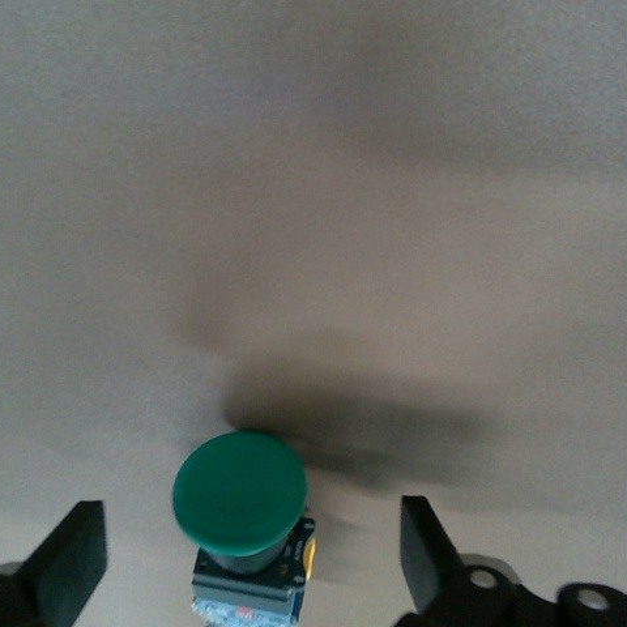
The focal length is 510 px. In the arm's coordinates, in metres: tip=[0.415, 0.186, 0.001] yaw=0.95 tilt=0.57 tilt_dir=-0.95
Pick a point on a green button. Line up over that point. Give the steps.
Green button: at (241, 486)
Going straight down, the gripper lands at: (256, 510)
Error right in the picture ~ -0.002 m
Error up in the picture ~ 0.025 m
Picture right, in the arm's axes = (cos(yaw), sin(yaw)) = (cos(0.95), sin(0.95)) = (0.582, 0.813)
Picture up, in the arm's axes = (-sin(yaw), cos(yaw)) = (-0.813, 0.582)
Move = error right * picture right + error up * picture up = -0.002 * (0.582, 0.813) + 0.025 * (-0.813, 0.582) = (-0.021, 0.013) m
New position = tip + move = (0.415, 0.186) + (-0.021, 0.013) = (0.394, 0.199) m
Distance to move = sqrt((-0.021)**2 + 0.013**2) = 0.025 m
Lined up to begin with (within 0.02 m)? 0.025 >= 0.02, so no
